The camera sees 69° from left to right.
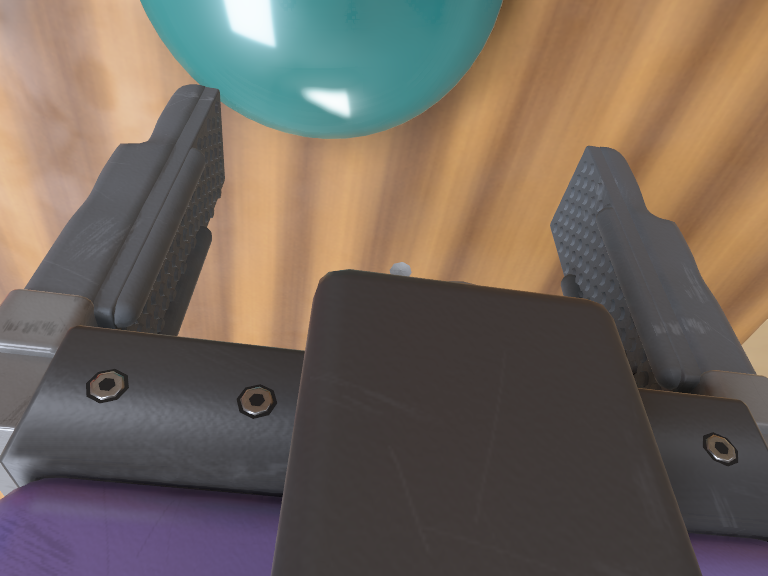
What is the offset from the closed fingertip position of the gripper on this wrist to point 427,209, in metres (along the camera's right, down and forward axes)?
(0.017, -0.004, 0.122)

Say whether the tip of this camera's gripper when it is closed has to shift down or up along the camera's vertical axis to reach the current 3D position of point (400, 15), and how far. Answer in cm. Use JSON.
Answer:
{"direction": "up", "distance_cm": 5.1}

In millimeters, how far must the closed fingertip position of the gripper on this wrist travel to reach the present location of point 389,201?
120

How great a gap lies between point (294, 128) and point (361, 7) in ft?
0.171

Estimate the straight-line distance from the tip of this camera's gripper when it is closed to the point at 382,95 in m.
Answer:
0.052

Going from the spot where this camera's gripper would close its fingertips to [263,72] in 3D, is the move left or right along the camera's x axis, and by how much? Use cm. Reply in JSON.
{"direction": "left", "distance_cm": 4.5}

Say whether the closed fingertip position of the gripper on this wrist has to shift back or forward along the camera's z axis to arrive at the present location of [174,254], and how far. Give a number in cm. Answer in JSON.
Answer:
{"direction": "back", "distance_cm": 3.7}

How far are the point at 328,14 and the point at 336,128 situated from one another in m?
0.041

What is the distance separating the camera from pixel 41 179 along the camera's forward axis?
269 mm

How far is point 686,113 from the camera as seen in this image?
23.8 centimetres

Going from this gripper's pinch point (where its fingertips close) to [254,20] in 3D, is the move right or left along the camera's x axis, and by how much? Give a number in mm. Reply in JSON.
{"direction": "left", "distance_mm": 45}

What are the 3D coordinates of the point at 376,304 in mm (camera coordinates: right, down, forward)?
(-1, 2, 54)

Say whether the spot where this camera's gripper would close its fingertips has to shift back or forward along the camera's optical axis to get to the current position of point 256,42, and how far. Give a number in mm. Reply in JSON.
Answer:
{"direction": "forward", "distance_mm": 28}

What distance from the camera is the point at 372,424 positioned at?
4.5cm

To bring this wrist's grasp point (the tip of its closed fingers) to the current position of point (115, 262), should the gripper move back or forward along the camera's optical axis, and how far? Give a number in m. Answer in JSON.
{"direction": "back", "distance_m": 0.059}

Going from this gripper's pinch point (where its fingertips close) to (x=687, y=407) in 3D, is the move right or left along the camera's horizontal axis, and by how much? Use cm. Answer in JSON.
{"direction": "right", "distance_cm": 3.8}

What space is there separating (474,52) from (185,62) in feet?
0.325

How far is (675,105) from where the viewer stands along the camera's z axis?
0.772 feet

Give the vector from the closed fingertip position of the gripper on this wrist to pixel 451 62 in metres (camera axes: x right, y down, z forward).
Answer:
(0.018, -0.041, 0.034)

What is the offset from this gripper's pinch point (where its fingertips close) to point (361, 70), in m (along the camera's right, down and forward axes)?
(-0.012, -0.038, 0.034)
